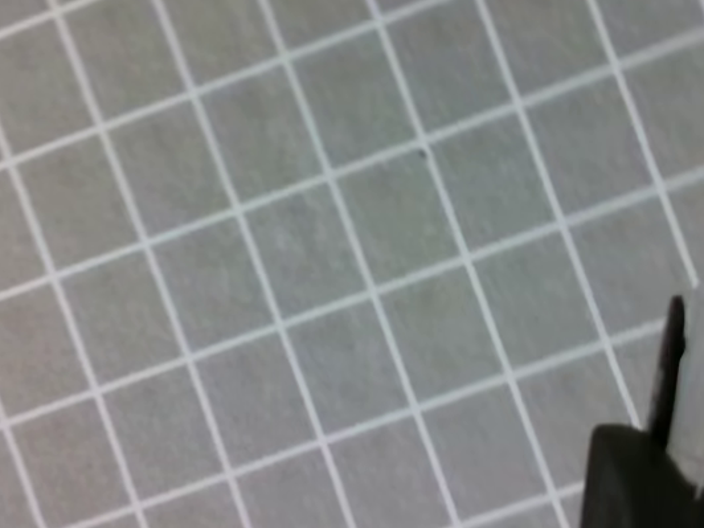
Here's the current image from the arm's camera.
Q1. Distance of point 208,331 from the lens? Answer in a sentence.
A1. It's roughly 316 mm from the lens.

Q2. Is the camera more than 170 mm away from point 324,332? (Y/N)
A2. Y

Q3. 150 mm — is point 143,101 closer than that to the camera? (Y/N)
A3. N

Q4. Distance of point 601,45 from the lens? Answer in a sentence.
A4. I'd estimate 297 mm.

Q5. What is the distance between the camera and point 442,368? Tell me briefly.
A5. 309 mm.

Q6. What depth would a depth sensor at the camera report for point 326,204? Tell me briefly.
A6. Approximately 309 mm.

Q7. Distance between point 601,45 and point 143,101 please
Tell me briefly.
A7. Estimated: 173 mm.

